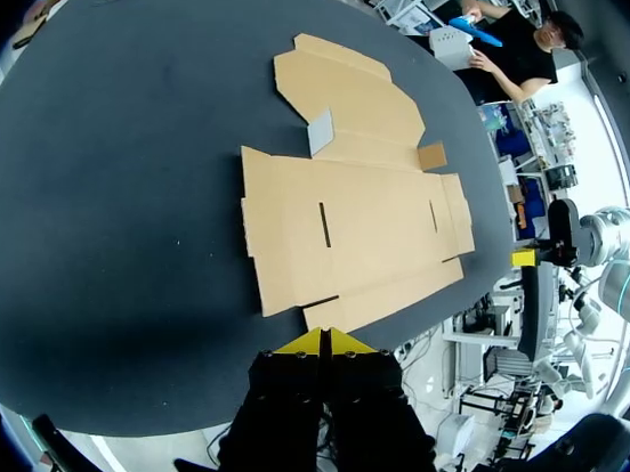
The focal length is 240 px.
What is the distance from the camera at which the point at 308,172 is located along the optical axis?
0.750 feet

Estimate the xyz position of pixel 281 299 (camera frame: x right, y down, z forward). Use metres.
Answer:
(-0.027, 0.050, 0.185)

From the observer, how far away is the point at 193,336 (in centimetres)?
15.6

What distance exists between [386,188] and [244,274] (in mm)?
193

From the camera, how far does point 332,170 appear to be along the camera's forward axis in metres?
0.244

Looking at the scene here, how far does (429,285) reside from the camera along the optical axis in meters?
0.293

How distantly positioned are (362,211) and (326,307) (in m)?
0.109

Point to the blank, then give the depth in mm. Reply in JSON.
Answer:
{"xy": [349, 208], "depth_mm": 247}

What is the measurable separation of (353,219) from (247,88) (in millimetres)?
180

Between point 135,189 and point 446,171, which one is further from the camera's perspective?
point 446,171

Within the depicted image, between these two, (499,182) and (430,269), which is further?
(499,182)

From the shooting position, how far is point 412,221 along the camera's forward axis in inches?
11.64

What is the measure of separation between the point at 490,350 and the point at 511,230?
4.252ft

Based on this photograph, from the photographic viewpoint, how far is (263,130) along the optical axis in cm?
21.3

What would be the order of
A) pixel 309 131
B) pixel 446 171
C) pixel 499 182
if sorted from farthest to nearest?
pixel 499 182 → pixel 446 171 → pixel 309 131

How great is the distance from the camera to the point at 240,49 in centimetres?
21.2

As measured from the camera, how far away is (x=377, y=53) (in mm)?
349

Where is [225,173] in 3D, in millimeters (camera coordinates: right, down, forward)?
(-76, -53, 190)
